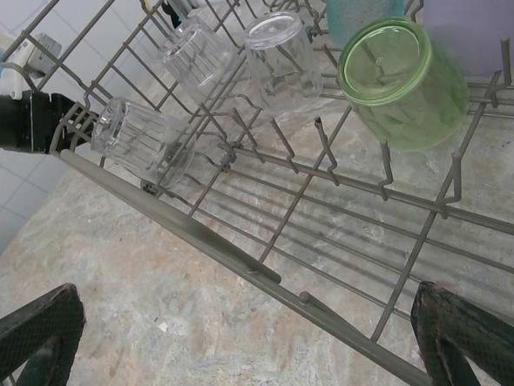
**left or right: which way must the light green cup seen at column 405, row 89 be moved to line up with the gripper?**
Left.

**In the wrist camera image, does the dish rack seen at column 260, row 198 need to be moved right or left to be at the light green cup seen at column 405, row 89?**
Right.

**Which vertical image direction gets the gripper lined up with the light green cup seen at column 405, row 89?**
Up.

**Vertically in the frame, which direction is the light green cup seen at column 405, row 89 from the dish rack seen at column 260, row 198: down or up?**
Up.

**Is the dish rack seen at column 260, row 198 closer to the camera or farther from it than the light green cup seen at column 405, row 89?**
Farther.

